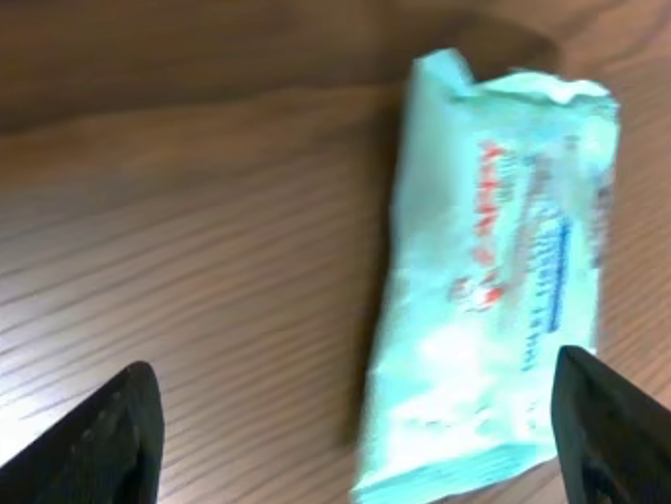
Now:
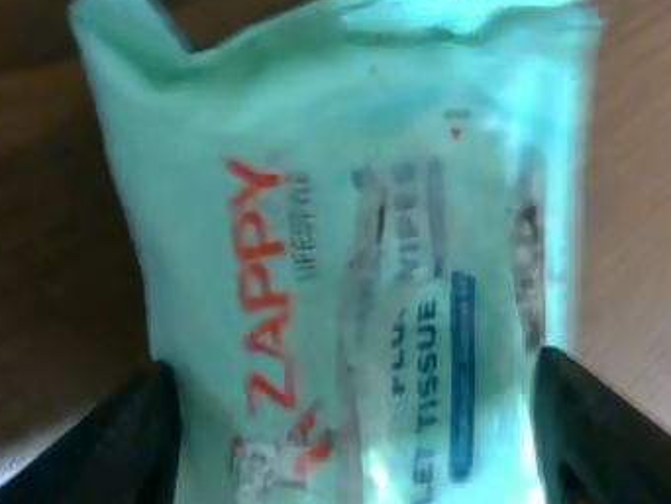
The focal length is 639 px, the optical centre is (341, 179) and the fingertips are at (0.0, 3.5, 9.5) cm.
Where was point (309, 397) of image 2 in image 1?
[496, 264]
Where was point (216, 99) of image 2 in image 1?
[475, 111]
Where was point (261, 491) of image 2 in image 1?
[466, 310]
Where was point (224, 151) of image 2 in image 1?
[477, 136]
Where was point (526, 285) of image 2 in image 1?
[596, 231]
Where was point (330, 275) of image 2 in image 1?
[515, 203]
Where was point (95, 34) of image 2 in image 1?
[429, 74]
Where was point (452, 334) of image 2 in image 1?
[559, 248]
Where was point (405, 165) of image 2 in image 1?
[549, 158]
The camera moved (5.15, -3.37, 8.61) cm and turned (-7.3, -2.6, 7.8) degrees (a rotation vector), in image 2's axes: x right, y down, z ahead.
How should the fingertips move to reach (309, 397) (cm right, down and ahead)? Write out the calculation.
In image 1: (496, 264)
Lens distortion: small
Corrected for the turn = (496, 264) rotated by (7.3, 2.6, -7.8) degrees = (531, 159)
Disparity in y = 159 - 397 = -238 px
Pixels from centre = 159 - 179 = -20 px
Depth = (focal length * move down - pixels from centre * move ahead) / disparity = (639 * (-3.37) - (-20) * 8.61) / (-238) = (-2153.43 - (-172.2)) / (-238) = -1981.23 / (-238) = 8.3 cm
Right of the camera = (x - centre x) * depth / focal length = (309 - 341) * 8.3 / 639 = -0.4 cm
Down from the camera = (y - centre y) * depth / focal length = (397 - 179) * 8.3 / 639 = 2.8 cm
From the fingertips = (right, down, depth) - fingertips = (-0.4, 2.8, 8.3) - (0.0, 3.5, 9.5) = (-0.4, -0.7, -1.2) cm
Between the fingers? maybe
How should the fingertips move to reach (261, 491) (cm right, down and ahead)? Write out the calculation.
In image 1: (466, 310)
Lens distortion: small
Corrected for the turn = (466, 310) rotated by (7.3, 2.6, -7.8) degrees = (505, 208)
Disparity in y = 208 - 491 = -283 px
Pixels from centre = 208 - 179 = 29 px
Depth = (focal length * move down - pixels from centre * move ahead) / disparity = (639 * (-3.37) - 29 * 8.61) / (-283) = (-2153.43 - 249.69) / (-283) = -2403.12 / (-283) = 8.5 cm
Right of the camera = (x - centre x) * depth / focal length = (261 - 341) * 8.5 / 639 = -1.1 cm
Down from the camera = (y - centre y) * depth / focal length = (491 - 179) * 8.5 / 639 = 4.2 cm
From the fingertips = (right, down, depth) - fingertips = (-1.1, 4.2, 8.5) - (0.0, 3.5, 9.5) = (-1.1, 0.7, -1.0) cm
Between the fingers? yes
